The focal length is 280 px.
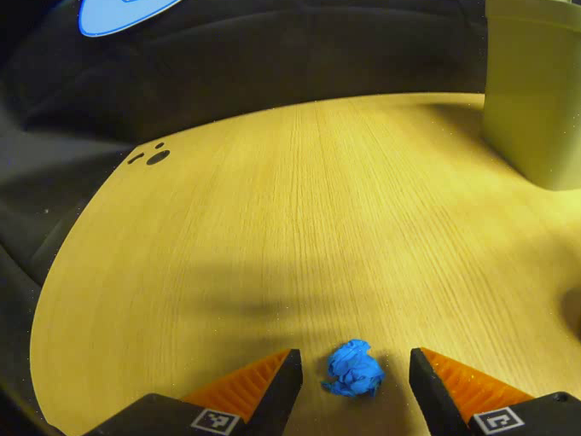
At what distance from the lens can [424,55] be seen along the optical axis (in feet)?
1.337

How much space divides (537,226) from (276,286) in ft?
0.854

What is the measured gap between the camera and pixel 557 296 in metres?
0.131

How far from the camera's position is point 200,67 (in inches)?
17.00

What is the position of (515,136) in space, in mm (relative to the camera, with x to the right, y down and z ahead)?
(278, -127, 246)

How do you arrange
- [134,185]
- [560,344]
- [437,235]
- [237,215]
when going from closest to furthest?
[560,344], [437,235], [237,215], [134,185]

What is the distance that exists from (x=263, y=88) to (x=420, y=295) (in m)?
0.502

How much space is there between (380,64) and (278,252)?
1.521 ft

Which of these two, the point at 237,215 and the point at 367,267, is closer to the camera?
the point at 367,267

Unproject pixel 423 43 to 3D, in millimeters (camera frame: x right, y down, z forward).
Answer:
(230, -398, 385)

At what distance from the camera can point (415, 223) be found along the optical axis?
0.229 m

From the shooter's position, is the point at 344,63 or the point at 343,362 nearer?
the point at 343,362

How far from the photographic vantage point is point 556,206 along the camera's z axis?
19.7 cm

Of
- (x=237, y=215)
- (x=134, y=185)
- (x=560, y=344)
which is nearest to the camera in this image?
(x=560, y=344)

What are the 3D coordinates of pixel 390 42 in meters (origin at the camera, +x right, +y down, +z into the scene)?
(0.162, -0.385, 0.391)

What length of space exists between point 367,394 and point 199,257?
20.1 centimetres

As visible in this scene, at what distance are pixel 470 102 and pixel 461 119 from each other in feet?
0.414

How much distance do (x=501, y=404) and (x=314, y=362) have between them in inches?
4.84

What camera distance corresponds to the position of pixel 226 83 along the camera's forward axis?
0.471 meters

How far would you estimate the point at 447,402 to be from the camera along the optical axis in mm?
69

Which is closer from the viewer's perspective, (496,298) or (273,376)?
(273,376)

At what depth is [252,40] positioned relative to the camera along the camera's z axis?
1.290 ft

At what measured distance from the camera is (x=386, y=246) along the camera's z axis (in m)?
0.218
